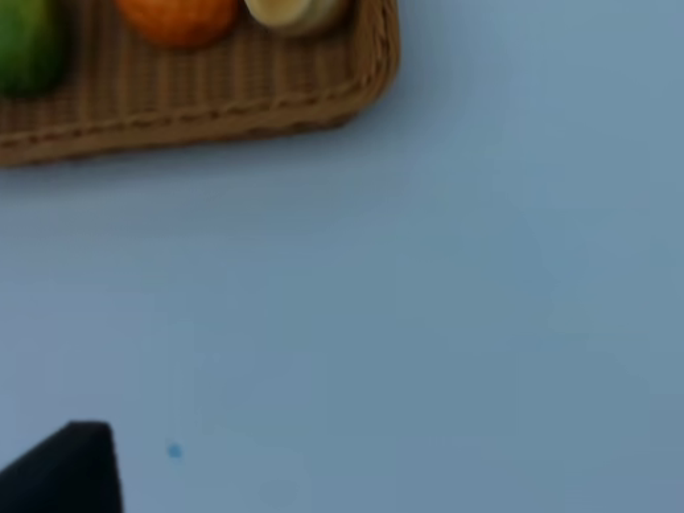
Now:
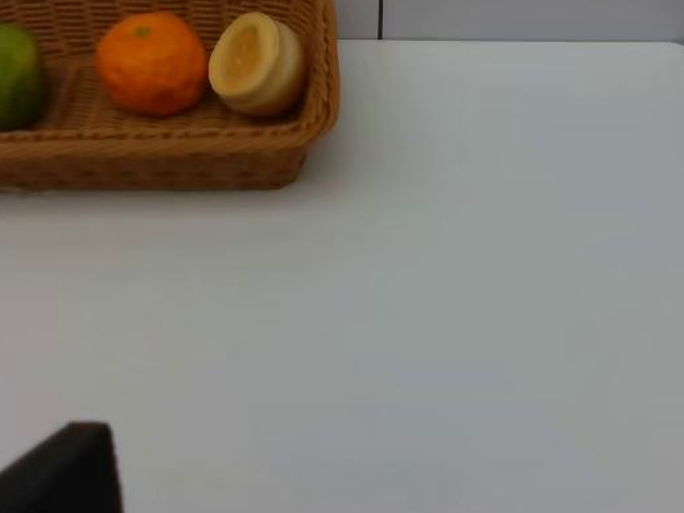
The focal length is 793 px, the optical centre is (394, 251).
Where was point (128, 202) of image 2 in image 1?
[183, 160]
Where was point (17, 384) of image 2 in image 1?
[118, 394]
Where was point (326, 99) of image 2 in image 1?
[384, 36]
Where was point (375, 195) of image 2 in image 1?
[448, 122]
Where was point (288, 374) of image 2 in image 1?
[381, 365]
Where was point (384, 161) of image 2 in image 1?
[454, 73]
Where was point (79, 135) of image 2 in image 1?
[119, 123]
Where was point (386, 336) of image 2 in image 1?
[477, 310]
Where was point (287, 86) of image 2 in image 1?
[333, 8]
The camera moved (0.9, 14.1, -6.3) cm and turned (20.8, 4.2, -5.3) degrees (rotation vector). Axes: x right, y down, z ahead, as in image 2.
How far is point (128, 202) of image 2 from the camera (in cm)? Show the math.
Same point in image 1: (183, 160)
Lens distortion: small
Corrected for the turn = (183, 160) rotated by (-20.8, -4.2, 5.3) degrees = (110, 430)
Disparity in y = 430 − 202 = 228 px
Pixels from centre = 430 − 251 = 179 px
Depth = (focal length × move down − pixels from centre × move ahead) / disparity = (793 × 14.1 − 179 × (-6.3)) / 228 = (11181.3 − (-1127.7)) / 228 = 12309 / 228 = 54.0 cm
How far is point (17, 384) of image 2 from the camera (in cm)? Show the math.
Same point in image 1: (118, 394)
Lens distortion: small
Corrected for the turn = (118, 394) rotated by (-20.8, -4.2, 5.3) degrees = (-24, 702)
Disparity in y = 702 − 384 = 318 px
Pixels from centre = 702 − 251 = 451 px
Depth = (focal length × move down − pixels from centre × move ahead) / disparity = (793 × 14.1 − 451 × (-6.3)) / 318 = (11181.3 − (-2841.3)) / 318 = 14022.6 / 318 = 44.1 cm
